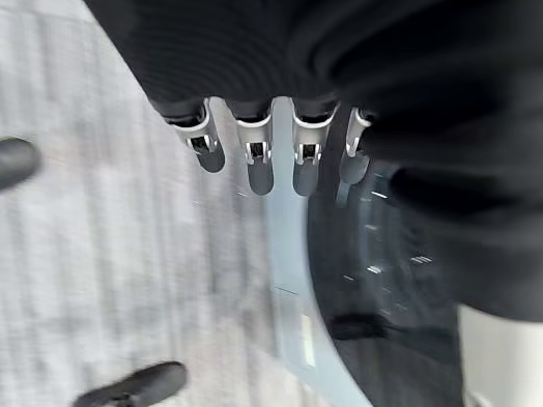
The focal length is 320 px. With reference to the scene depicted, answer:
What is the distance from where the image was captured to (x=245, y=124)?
0.500 ft

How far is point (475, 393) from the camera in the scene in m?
0.077

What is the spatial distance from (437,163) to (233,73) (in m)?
0.053

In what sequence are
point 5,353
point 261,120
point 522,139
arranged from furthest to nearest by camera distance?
point 5,353, point 261,120, point 522,139

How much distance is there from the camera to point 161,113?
0.391 ft

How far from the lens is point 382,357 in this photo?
14.79 inches

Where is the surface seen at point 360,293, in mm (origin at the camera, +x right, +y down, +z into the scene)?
(115, 117, 406)

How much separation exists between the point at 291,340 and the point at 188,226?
279 millimetres

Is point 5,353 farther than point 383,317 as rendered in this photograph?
Yes

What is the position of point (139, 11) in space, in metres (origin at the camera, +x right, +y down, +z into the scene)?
(-0.026, -0.038, 0.070)

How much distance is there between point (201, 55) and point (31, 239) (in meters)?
0.531

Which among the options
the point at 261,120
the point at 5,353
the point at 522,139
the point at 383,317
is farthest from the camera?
the point at 5,353

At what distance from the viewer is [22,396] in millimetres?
482

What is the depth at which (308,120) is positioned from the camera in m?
0.136

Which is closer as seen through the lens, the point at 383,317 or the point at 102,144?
the point at 383,317

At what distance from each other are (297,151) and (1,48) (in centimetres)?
51.2

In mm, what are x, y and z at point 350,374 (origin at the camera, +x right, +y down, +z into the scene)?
(107, 232, 418)

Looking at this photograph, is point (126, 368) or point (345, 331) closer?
point (345, 331)

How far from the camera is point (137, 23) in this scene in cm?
7.3

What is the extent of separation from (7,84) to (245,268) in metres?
0.448

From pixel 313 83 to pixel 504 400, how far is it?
88 millimetres

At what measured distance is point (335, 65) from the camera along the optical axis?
2.64 inches

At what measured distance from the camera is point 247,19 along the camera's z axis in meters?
0.067
